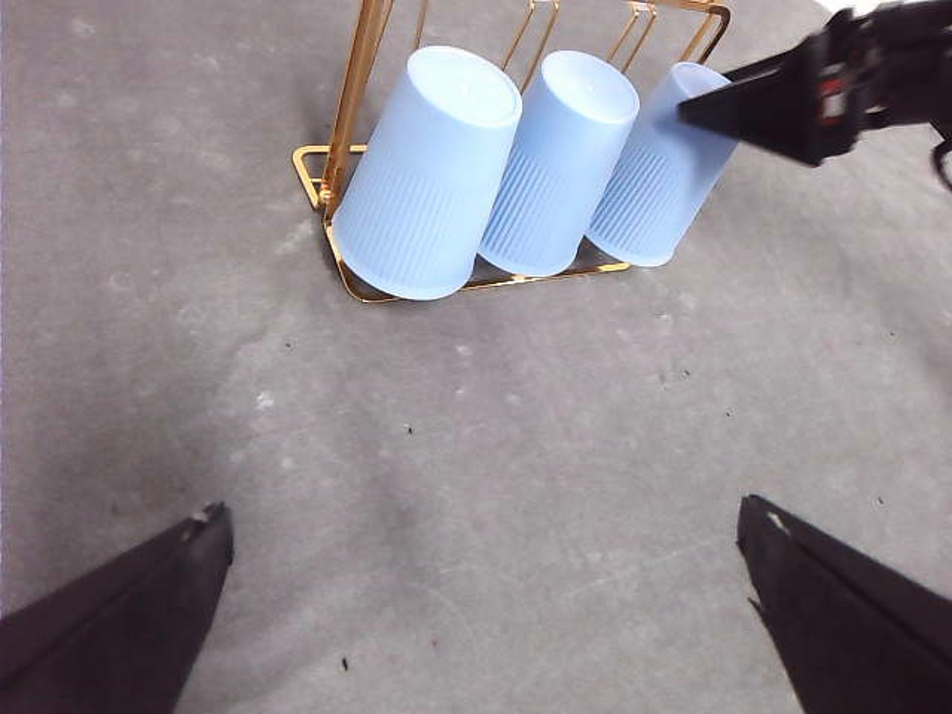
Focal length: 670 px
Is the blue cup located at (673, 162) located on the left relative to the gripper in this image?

no

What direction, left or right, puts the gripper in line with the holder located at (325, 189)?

left

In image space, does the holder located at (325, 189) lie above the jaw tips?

yes

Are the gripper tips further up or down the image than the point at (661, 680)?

up

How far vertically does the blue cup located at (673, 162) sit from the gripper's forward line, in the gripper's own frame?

up 4.0 centimeters

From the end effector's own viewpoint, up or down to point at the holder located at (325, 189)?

up

